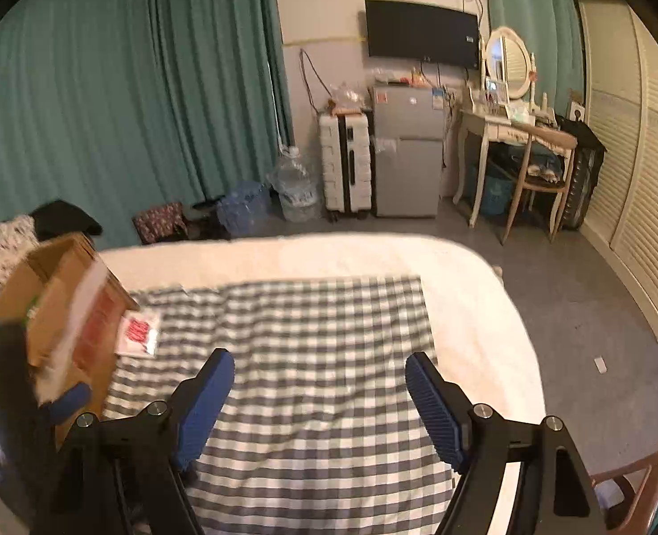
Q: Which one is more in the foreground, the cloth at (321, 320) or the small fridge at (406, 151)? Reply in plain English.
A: It's the cloth.
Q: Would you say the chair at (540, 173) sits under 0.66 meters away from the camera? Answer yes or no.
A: No
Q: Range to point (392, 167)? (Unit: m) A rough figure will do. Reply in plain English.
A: Point (392, 167) sits about 1.4 meters away.
